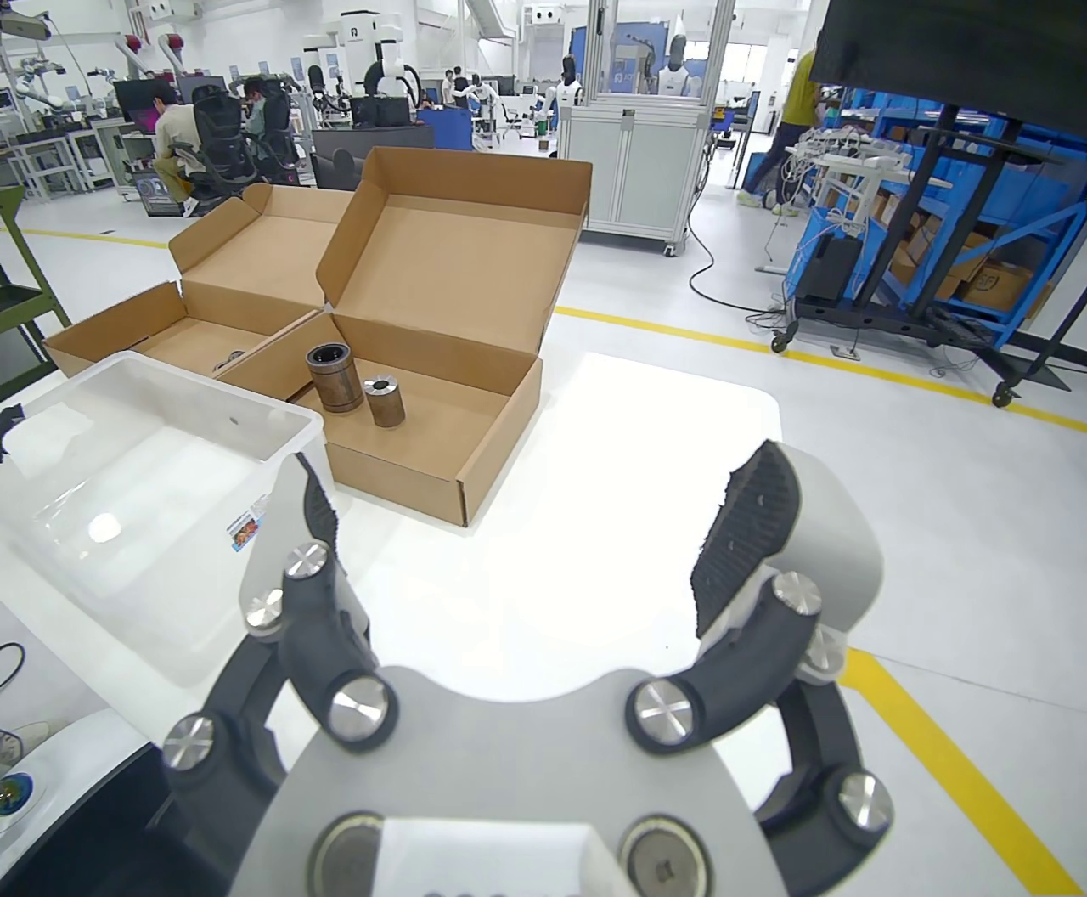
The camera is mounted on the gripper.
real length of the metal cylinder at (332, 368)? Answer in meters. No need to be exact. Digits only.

0.08

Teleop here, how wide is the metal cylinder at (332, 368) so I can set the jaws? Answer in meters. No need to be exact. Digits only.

0.05

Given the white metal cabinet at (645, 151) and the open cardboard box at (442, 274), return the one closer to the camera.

open cardboard box

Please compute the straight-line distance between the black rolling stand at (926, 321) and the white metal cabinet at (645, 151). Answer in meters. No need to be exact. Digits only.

1.71

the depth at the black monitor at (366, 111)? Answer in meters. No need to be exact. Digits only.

2.82

